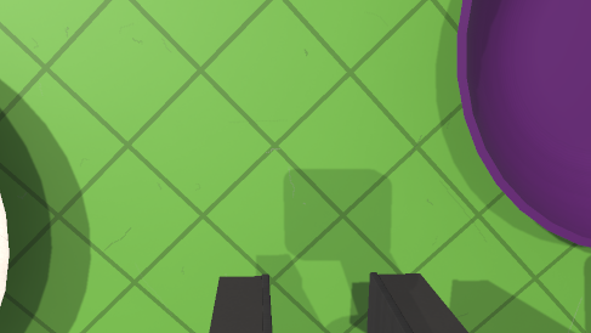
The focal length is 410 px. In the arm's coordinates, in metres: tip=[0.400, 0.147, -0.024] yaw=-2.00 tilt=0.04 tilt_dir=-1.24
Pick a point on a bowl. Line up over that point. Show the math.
Bowl: at (563, 88)
Going straight down, the gripper lands at: (294, 234)
Gap right in the picture: about 0.103 m
Gap up in the picture: about 0.057 m
Picture right, in the arm's axes = (cos(yaw), sin(yaw)) = (cos(-2.00), sin(-2.00)) = (-0.416, -0.909)
Picture up, in the arm's axes = (-sin(yaw), cos(yaw)) = (0.909, -0.416)
Move = gap right * picture right + gap up * picture up = 0.103 * (-0.416, -0.909) + 0.057 * (0.909, -0.416) = (0.009, -0.117) m
Target = tip + move = (0.400, 0.147) + (0.009, -0.117) = (0.409, 0.030) m
Length of the move = sqrt(0.009^2 + (-0.117)^2) = 0.117 m
Already lined up (within 0.02 m)? 0.117 >= 0.02, so no
